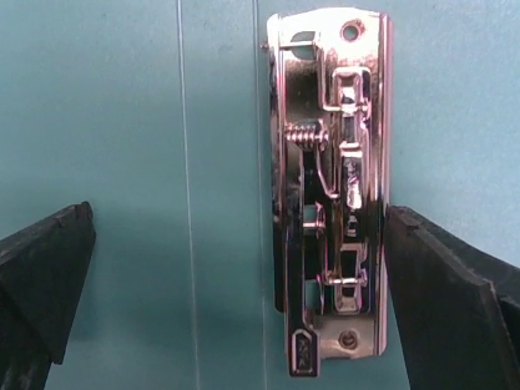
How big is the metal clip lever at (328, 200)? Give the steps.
Real size: about 9.4 cm
Edge pixels: (328, 9), (328, 356)
Apparent size = 356 - 9 = 347 px
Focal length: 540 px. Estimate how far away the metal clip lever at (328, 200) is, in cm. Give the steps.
Distance = focal length * real size / apparent size = 540 * 9.4 / 347 = 14.6 cm
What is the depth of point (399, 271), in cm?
13.3
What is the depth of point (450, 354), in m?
0.099
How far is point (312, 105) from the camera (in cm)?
14.0
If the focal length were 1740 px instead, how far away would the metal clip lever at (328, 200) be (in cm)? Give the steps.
Distance = focal length * real size / apparent size = 1740 * 9.4 / 347 = 47.1 cm
